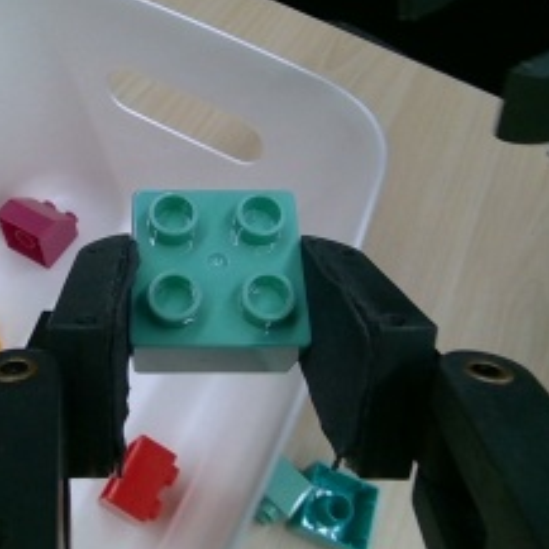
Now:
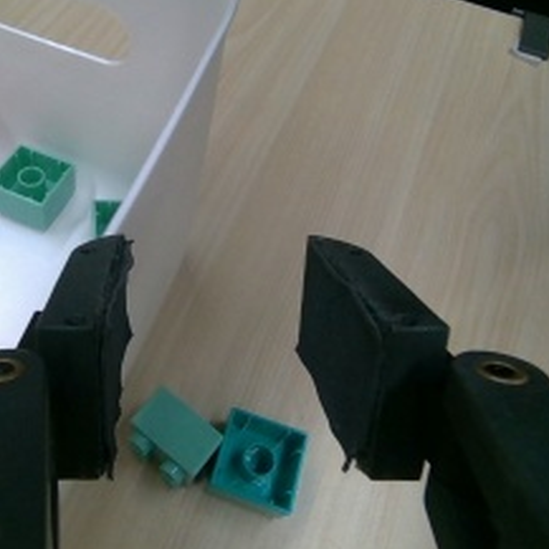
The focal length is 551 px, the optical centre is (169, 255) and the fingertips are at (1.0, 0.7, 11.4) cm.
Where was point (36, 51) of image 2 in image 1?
[172, 142]
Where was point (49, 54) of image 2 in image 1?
[184, 146]
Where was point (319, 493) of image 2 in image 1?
[383, 539]
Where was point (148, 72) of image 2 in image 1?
[273, 175]
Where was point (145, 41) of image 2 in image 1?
[280, 154]
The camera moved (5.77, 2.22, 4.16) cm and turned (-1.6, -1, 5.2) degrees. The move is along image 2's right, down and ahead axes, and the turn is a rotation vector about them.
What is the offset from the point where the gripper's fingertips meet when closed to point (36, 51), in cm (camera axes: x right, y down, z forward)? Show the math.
Same point in image 1: (172, 142)
Lens distortion: small
With the camera's turn undone = (172, 142) rotated by (1.6, 1, -5.2) degrees = (171, 126)
Shift in x = 171 - 36 = 135 px
Pixels from centre = 171 - 169 = 2 px
Depth = (focal length * move right - pixels from centre * move ahead) / shift = (551 * 5.77 - 2 * 4.16) / 135 = (3179.27 - 8.32) / 135 = 3170.95 / 135 = 23.5 cm
Right of the camera = (x - centre x) * depth / focal length = (36 - 169) * 23.5 / 551 = -5.7 cm
Down from the camera = (y - centre y) * depth / focal length = (51 - 255) * 23.5 / 551 = -8.7 cm
From the fingertips = (right, down, depth) - fingertips = (-5.7, -8.7, 23.5) - (1.0, 0.7, 11.4) = (-6.7, -9.4, 12.1) cm
If I closed now, would that point be between the fingertips? no
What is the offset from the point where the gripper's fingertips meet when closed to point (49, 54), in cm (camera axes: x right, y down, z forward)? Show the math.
Same point in image 1: (184, 146)
Lens distortion: small
With the camera's turn undone = (184, 146) rotated by (1.6, 1, -5.2) degrees = (183, 129)
Shift in x = 183 - 49 = 134 px
Pixels from centre = 183 - 169 = 14 px
Depth = (focal length * move right - pixels from centre * move ahead) / shift = (551 * 5.77 - 14 * 4.16) / 134 = (3179.27 - 58.24) / 134 = 3121.03 / 134 = 23.3 cm
Right of the camera = (x - centre x) * depth / focal length = (49 - 169) * 23.3 / 551 = -5.1 cm
Down from the camera = (y - centre y) * depth / focal length = (54 - 255) * 23.3 / 551 = -8.5 cm
From the fingertips = (right, down, depth) - fingertips = (-5.1, -8.5, 23.3) - (1.0, 0.7, 11.4) = (-6.1, -9.2, 11.9) cm
If I closed now, would that point be between the fingertips? no
